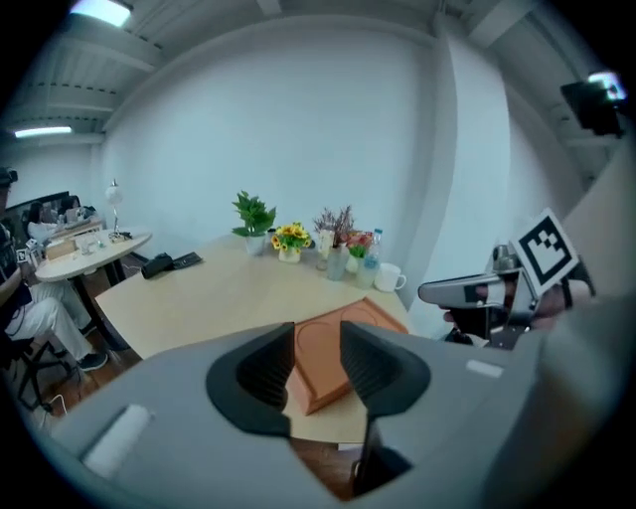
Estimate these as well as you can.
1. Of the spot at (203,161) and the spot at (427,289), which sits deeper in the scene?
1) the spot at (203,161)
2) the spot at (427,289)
1)
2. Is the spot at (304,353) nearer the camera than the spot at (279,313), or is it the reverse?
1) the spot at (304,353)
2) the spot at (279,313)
1)
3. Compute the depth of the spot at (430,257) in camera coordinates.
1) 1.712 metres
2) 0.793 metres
2)
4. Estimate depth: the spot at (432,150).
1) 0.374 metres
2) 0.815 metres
2)
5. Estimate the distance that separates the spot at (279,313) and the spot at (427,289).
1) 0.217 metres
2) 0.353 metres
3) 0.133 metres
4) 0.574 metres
2)
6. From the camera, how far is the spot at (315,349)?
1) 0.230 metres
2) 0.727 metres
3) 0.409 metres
1)
